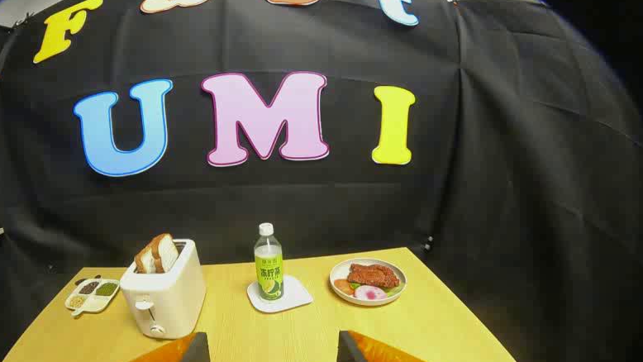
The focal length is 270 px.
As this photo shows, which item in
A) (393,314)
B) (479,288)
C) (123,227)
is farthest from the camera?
(479,288)

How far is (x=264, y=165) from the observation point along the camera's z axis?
725 millimetres

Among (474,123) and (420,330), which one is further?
(474,123)

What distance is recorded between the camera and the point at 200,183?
2.246 ft

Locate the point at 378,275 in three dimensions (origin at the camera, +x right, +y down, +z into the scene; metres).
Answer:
(0.154, 0.266, 0.639)

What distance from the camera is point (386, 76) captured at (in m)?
0.77

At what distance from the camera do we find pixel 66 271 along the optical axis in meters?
0.61

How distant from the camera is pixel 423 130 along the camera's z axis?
853 millimetres

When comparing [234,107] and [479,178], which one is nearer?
[234,107]

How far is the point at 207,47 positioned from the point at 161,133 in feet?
0.98

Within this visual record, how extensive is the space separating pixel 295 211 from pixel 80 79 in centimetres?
81.1

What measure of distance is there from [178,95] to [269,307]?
0.65 metres

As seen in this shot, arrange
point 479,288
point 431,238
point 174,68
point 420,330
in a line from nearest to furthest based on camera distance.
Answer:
1. point 420,330
2. point 174,68
3. point 479,288
4. point 431,238

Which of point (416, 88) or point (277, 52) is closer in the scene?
point (277, 52)

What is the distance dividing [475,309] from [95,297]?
4.157 ft

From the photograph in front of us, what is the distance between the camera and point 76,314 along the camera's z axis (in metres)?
0.39

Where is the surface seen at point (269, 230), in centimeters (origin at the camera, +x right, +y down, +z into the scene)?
(-10.6, 11.4, 53.7)

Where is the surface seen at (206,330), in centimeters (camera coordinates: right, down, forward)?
(-23.5, 35.3, 44.6)

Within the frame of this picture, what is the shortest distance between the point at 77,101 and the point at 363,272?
97.9 centimetres

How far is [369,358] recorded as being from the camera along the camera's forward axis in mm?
97

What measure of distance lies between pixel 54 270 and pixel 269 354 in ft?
3.07

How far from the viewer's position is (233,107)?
660 millimetres

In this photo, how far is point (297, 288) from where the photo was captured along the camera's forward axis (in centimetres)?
61.4
